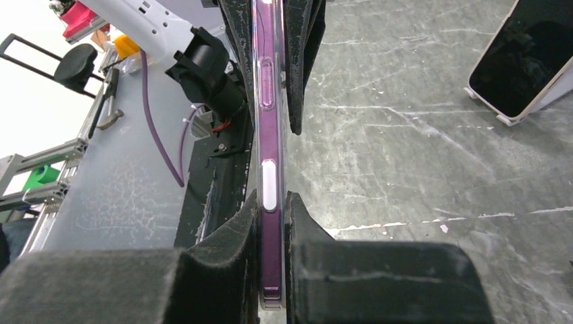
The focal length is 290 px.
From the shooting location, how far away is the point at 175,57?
39.6cm

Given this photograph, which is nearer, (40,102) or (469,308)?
(469,308)

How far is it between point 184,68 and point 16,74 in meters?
2.111

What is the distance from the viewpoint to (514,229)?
276 mm

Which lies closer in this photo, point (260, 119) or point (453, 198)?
point (260, 119)

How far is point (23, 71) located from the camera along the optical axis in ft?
5.938

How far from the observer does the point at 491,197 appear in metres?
0.297

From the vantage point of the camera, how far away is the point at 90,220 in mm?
580

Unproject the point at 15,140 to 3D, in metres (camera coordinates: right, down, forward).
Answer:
(-1.702, -0.123, 1.784)

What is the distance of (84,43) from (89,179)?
68.39 inches

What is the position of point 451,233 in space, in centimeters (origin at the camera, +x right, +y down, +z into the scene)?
(16.3, 7.5, 29.7)

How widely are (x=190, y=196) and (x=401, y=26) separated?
43.5 centimetres

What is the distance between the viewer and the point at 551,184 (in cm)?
28.0

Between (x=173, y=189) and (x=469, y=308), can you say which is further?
(x=173, y=189)

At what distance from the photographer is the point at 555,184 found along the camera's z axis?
0.914 feet

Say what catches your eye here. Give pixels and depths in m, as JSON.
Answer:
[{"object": "phone", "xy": [524, 61], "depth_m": 0.285}]

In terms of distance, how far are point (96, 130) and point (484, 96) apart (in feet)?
2.731

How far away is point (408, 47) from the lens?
0.436m
